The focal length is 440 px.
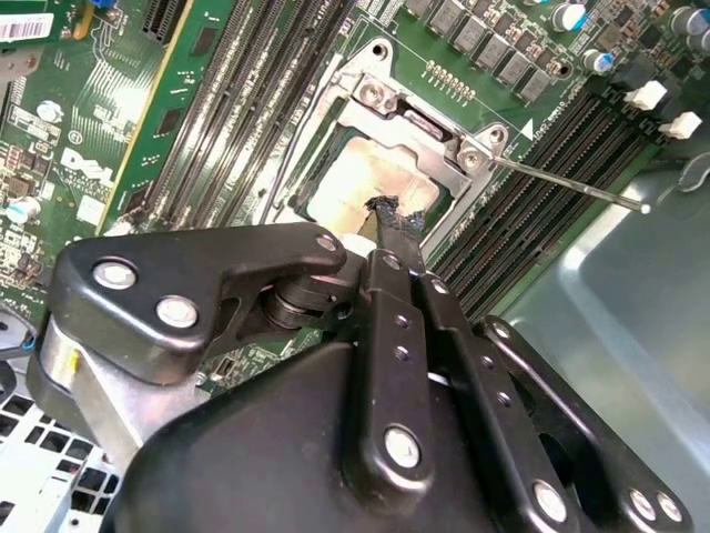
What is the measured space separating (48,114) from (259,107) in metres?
0.078

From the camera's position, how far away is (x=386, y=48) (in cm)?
15.5

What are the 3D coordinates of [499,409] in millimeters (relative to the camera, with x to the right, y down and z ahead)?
(27, 26, 80)

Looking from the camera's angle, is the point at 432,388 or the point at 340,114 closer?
the point at 432,388

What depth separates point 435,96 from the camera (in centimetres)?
16.5

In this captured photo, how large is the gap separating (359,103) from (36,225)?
14.6cm

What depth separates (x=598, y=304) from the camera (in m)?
0.177

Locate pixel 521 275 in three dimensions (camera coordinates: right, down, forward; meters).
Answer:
(0.079, 0.005, 0.206)

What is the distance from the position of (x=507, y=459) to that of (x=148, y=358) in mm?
57

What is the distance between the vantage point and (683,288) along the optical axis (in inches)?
5.91

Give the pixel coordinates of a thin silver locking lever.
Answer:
(571, 187)

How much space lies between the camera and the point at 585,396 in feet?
0.528

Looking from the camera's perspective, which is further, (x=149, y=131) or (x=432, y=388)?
(x=149, y=131)

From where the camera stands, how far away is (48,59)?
0.154 meters

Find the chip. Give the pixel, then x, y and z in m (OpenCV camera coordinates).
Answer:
[355,183], at (0.001, -0.032, 0.173)

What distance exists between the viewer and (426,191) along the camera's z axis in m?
0.176

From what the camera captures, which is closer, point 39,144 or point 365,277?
point 365,277

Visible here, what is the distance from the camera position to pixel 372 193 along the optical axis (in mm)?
176

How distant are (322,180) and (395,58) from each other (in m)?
0.052
